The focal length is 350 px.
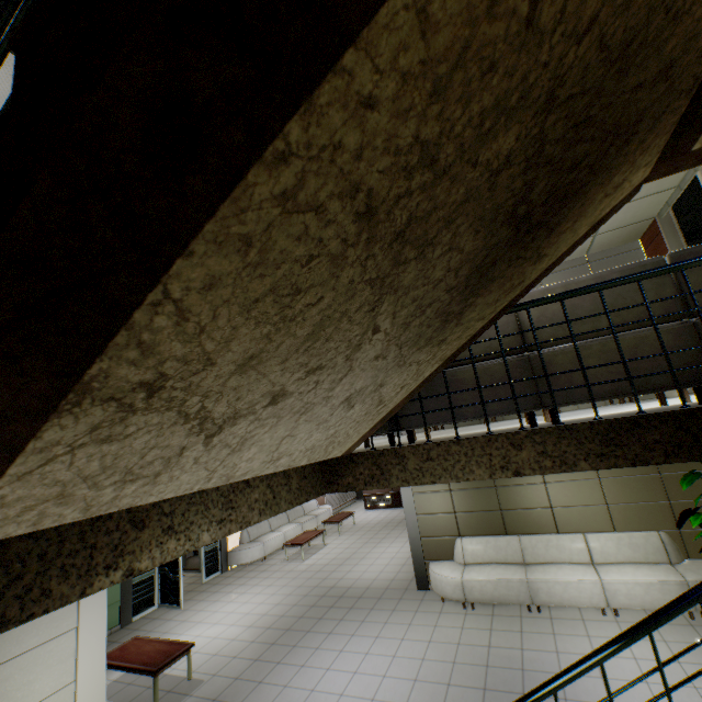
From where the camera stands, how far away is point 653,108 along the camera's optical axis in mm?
1542

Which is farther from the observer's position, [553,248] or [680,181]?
[680,181]

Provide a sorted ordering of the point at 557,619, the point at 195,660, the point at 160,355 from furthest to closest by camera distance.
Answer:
the point at 195,660, the point at 557,619, the point at 160,355

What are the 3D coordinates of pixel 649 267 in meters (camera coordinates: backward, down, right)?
(-2.62, -0.63, 2.23)

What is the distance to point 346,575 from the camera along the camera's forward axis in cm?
972

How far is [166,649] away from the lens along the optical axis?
6.17m

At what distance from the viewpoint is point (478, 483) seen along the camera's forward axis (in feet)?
26.4

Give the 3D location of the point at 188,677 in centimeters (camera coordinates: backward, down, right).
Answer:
(-611, 568, -284)

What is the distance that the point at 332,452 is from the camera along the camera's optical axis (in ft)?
8.67

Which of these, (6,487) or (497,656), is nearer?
(6,487)

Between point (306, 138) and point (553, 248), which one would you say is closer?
point (306, 138)

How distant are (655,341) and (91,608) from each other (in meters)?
6.04

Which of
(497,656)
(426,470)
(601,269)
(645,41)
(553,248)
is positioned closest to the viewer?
(645,41)

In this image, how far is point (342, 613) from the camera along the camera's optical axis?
25.0 ft

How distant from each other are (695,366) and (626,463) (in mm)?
840

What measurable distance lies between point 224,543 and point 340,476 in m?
11.1

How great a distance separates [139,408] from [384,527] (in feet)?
49.2

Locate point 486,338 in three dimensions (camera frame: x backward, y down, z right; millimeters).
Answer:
(-3025, -109, 1168)

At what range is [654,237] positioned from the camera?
6.88 metres

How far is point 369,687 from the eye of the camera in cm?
527

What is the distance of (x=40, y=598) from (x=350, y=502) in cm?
2082

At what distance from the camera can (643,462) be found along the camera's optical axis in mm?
2174

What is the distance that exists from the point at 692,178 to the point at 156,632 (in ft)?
44.6
